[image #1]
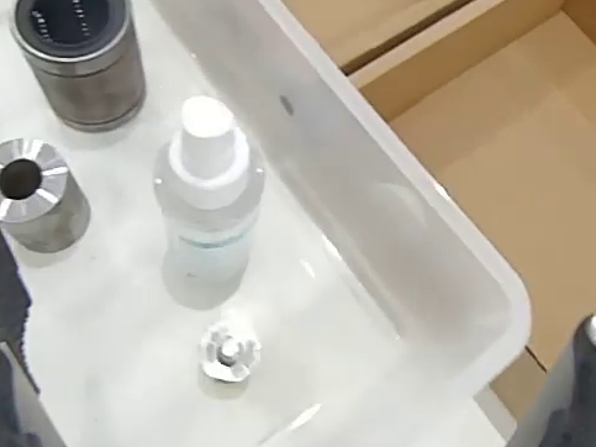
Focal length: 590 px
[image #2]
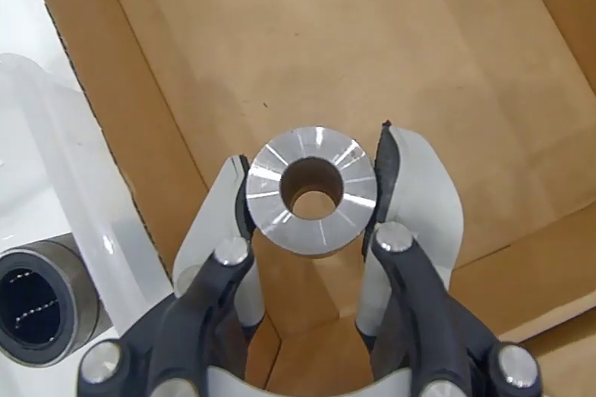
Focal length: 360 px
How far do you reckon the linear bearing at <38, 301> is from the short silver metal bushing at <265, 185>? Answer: distance from the linear bearing at <38, 301> to the short silver metal bushing at <265, 185> is roughly 13.9 cm
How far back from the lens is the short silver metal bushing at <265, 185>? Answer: The range from the camera to the short silver metal bushing at <265, 185> is 10.8 cm.
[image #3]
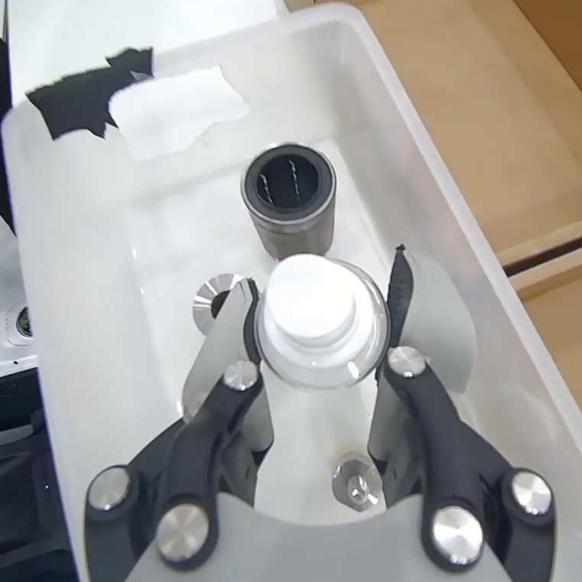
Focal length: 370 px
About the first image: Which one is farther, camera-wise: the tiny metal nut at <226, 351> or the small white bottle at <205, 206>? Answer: Measured from the camera, the farther of the tiny metal nut at <226, 351> and the small white bottle at <205, 206> is the tiny metal nut.
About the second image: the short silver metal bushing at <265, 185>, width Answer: The width of the short silver metal bushing at <265, 185> is 3.8 cm.
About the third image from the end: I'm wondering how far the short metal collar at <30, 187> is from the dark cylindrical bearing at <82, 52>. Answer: The dark cylindrical bearing at <82, 52> and the short metal collar at <30, 187> sit about 6.3 cm from each other.
